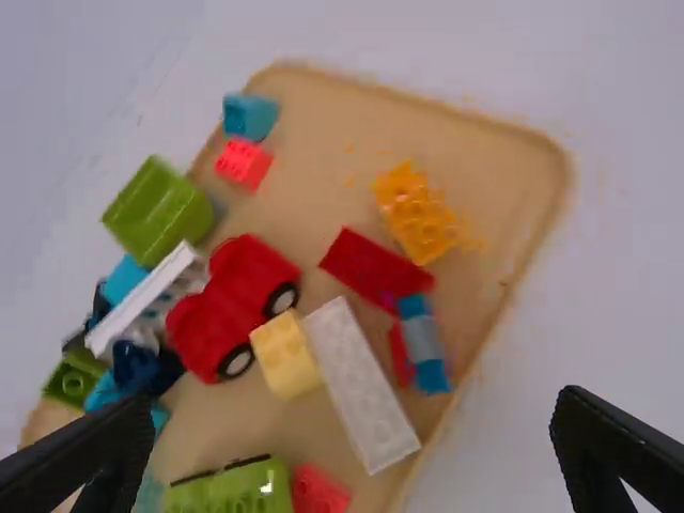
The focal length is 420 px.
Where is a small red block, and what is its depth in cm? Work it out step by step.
Pixel: (246, 162)
Edge pixels: (222, 151), (265, 173)
Size in pixels = √((265 − 222)² + (173 − 151)²) = 48 px
Physical size ≈ 3.7 cm
Depth = focal length × physical size ÷ size in pixels = 420 × 3.7 ÷ 48 = 32.4 cm
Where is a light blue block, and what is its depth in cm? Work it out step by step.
Pixel: (250, 117)
Edge pixels: (222, 113), (275, 122)
Size in pixels = √((275 − 222)² + (122 − 113)²) = 54 px
Physical size ≈ 4.3 cm
Depth = focal length × physical size ÷ size in pixels = 420 × 4.3 ÷ 54 = 33.4 cm
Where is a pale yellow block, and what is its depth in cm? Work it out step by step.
Pixel: (284, 354)
Edge pixels: (270, 320), (302, 393)
Size in pixels = √((302 − 270)² + (393 − 320)²) = 80 px
Physical size ≈ 4.9 cm
Depth = focal length × physical size ÷ size in pixels = 420 × 4.9 ÷ 80 = 25.7 cm
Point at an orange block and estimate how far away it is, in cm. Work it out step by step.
Pixel: (416, 215)
Edge pixels: (390, 235), (444, 199)
Size in pixels = √((444 − 390)² + (235 − 199)²) = 65 px
Physical size ≈ 3.9 cm
Depth = focal length × physical size ÷ size in pixels = 420 × 3.9 ÷ 65 = 25.2 cm
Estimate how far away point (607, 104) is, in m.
0.251
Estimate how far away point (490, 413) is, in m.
0.222
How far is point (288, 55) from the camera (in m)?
0.364
